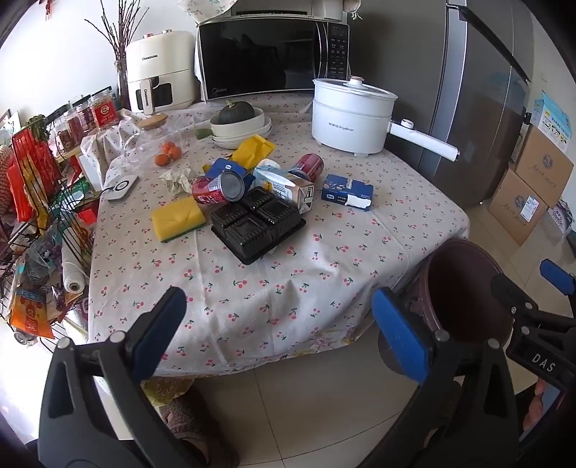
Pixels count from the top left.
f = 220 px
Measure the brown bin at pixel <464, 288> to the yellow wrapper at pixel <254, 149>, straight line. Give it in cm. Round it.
around 59 cm
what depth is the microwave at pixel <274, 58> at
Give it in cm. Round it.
around 49 cm
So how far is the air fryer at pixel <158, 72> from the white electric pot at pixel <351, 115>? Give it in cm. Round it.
around 57 cm
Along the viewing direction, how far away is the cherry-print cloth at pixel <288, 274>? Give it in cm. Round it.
around 29 cm
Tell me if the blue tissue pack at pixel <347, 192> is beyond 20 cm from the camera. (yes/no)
yes
